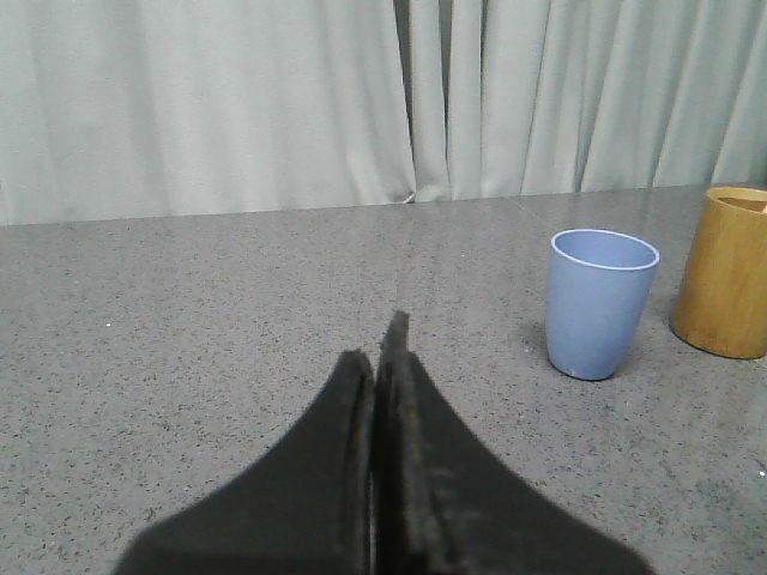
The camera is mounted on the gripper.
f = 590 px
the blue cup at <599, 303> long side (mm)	121
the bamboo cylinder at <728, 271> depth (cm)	48
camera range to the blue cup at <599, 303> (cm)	43
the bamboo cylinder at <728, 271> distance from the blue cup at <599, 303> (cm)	13
